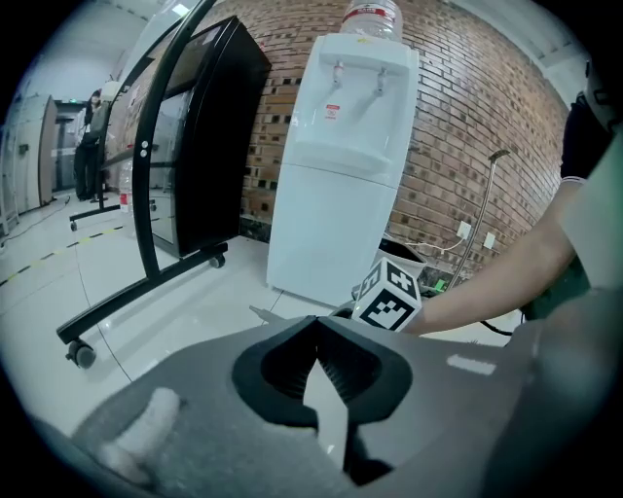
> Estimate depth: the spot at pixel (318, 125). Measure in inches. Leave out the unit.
11.9
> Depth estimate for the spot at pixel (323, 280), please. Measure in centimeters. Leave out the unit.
42.4
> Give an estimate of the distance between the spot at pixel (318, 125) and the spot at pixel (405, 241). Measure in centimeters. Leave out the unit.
66.7
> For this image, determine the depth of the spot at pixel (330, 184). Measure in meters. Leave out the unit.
0.336
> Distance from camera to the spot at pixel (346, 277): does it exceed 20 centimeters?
Yes
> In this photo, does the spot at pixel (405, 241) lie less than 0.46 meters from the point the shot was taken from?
No
